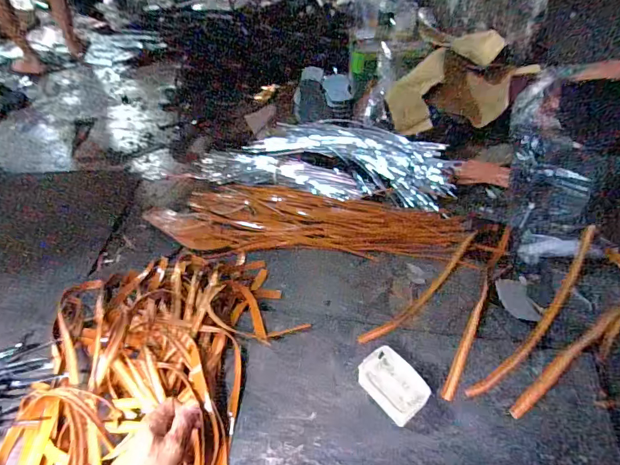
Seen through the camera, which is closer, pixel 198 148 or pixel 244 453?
pixel 244 453

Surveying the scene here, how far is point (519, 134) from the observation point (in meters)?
0.967

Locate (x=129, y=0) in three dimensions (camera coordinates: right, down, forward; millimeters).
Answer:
(-1056, -1361, 2352)

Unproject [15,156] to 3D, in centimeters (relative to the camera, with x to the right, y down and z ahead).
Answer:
(-95.9, -24.7, 130.8)

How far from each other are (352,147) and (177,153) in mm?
570

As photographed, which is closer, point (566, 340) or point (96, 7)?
point (566, 340)

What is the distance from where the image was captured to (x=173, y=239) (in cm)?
94.7

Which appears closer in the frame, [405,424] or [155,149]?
[405,424]

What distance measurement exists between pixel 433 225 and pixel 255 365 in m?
0.533

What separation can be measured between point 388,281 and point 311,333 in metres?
0.212

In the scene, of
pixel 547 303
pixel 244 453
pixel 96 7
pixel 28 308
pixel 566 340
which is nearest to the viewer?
pixel 244 453

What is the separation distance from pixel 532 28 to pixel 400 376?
0.995 m

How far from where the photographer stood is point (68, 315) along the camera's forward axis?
0.756 m

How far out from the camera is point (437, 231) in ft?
3.097

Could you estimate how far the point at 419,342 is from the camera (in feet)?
2.292

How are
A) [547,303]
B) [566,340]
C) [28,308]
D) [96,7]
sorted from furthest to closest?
[96,7] > [28,308] > [547,303] > [566,340]

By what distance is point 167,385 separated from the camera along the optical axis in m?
0.625

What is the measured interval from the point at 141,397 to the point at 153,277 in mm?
265

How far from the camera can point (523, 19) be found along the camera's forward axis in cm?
110.0

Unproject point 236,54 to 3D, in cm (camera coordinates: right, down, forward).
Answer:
(-27.7, -66.7, 150.4)

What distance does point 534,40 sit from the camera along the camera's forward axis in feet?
3.505

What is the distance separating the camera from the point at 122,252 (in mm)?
957

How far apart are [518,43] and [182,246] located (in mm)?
1051
